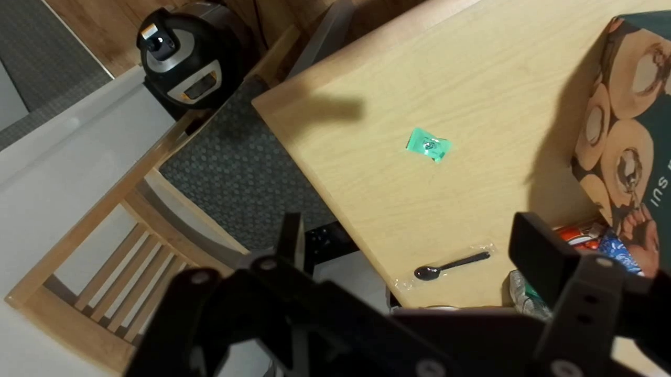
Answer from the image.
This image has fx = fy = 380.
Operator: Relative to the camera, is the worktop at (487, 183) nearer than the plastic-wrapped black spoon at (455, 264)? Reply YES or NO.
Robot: YES
